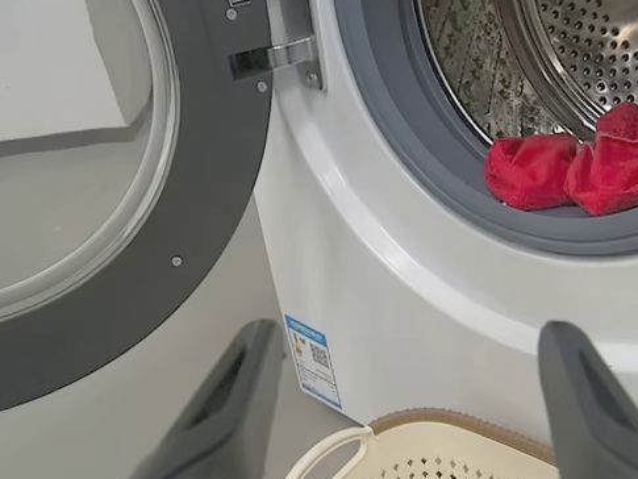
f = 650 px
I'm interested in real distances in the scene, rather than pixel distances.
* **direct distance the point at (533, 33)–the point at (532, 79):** 0.051 metres.
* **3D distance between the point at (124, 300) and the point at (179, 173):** 0.102 metres.
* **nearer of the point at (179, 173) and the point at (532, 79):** The point at (179, 173).
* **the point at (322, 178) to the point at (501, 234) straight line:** 0.166 metres.
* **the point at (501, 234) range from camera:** 0.458 metres.
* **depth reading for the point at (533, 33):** 0.705 metres.
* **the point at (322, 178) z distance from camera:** 0.550 metres.
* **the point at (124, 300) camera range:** 0.490 metres.
